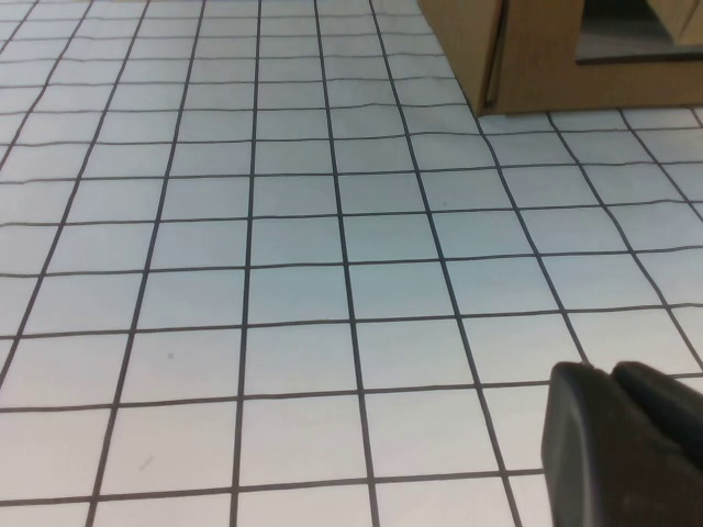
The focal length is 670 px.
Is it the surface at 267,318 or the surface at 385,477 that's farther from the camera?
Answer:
the surface at 267,318
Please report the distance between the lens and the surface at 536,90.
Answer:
The camera is 0.417 m from the surface at 536,90.
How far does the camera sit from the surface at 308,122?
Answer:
The depth is 0.426 m.
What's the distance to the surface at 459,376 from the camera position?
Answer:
I'd estimate 0.273 m.
